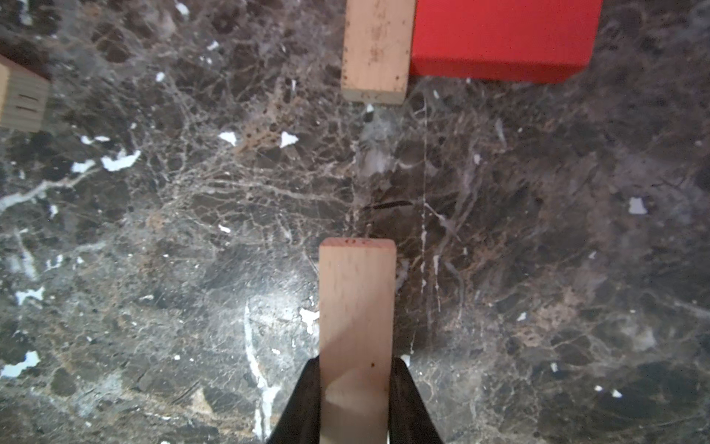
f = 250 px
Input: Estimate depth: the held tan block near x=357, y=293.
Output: 8.0 cm
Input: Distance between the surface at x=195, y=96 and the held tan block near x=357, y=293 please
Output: 11.1 cm
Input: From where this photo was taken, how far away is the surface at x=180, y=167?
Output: 11.9 cm
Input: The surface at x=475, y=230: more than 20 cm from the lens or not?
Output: No
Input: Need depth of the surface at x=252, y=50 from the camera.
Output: 10.9 cm
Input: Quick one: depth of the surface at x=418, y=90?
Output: 10.5 cm
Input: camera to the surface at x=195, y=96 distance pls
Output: 11.4 cm
